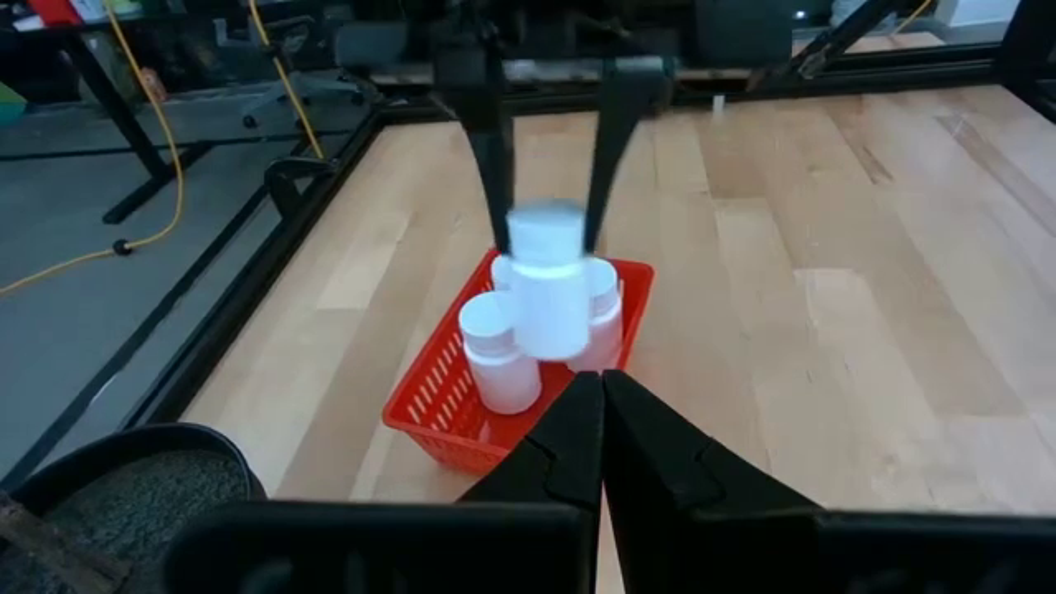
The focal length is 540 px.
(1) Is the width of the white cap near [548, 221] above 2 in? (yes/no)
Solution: no
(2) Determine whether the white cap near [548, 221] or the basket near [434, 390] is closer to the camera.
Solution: The nearer one is the white cap.
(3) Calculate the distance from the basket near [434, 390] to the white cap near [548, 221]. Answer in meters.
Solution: Just about 0.129 m.
